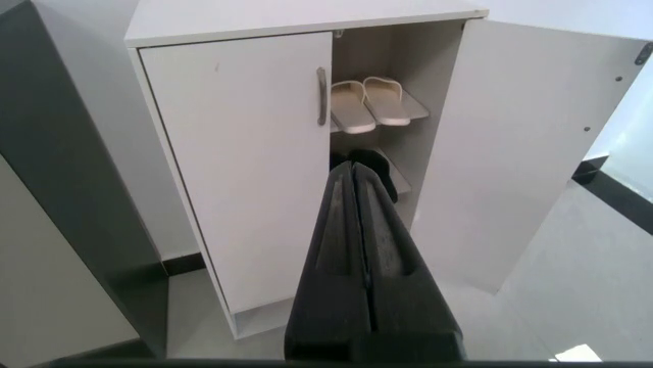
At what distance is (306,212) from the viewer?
58.7 cm

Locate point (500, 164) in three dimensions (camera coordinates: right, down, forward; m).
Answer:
(0.292, -0.043, 0.566)

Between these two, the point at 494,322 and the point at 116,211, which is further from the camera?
the point at 494,322

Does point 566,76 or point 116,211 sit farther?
point 116,211

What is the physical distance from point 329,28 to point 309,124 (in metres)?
0.127

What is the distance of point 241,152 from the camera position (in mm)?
465

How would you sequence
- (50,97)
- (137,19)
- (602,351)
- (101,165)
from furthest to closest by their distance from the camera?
1. (602,351)
2. (101,165)
3. (50,97)
4. (137,19)

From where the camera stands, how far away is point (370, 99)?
60.8cm

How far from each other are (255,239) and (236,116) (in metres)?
0.243

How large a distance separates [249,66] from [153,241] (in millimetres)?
632

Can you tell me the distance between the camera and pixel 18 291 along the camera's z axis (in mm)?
513

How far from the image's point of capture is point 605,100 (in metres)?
0.441

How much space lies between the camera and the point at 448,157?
59.6 centimetres

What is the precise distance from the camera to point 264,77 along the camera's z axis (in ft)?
1.331

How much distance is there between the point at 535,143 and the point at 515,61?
5.22 inches

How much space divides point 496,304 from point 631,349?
0.313 m

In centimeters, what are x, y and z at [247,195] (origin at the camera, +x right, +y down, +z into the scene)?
(-12.0, 0.9, 51.8)

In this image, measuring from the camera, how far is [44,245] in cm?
46.9

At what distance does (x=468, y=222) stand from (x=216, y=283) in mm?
503

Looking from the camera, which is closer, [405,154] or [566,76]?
[566,76]

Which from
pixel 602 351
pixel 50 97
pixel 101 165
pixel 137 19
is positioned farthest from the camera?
pixel 602 351

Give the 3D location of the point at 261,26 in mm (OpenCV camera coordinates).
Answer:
(-70, -179, 370)

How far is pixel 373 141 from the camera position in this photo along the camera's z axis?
0.839 meters
